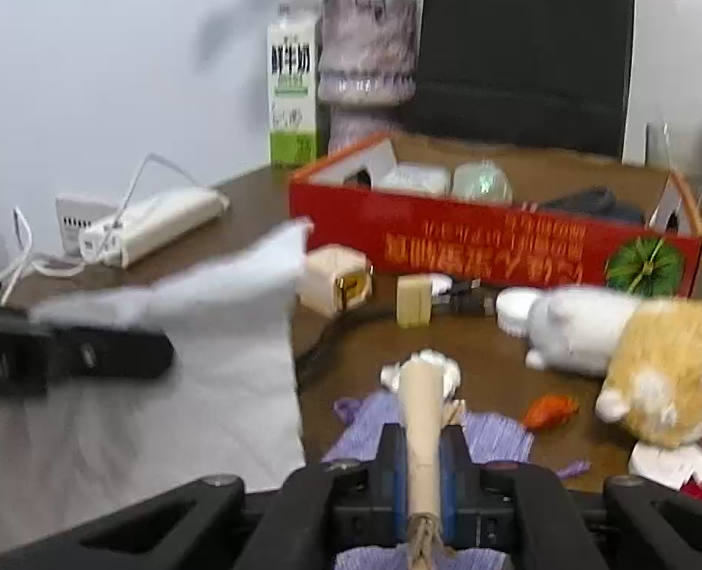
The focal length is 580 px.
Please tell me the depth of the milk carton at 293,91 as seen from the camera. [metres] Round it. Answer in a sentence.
The milk carton at 293,91 sits 0.77 m from the camera.
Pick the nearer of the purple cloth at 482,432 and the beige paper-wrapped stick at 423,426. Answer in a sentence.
Looking at the purple cloth at 482,432 and the beige paper-wrapped stick at 423,426, what sits nearer the lens is the beige paper-wrapped stick.
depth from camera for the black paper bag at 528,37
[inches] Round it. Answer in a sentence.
The z-distance from the camera to the black paper bag at 528,37 is 23 in.
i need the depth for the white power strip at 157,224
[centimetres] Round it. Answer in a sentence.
In camera coordinates, the white power strip at 157,224 has a depth of 52 cm.
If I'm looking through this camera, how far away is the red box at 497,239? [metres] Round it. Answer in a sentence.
The red box at 497,239 lies at roughly 0.41 m from the camera.
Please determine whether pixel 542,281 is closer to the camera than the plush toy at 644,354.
nope
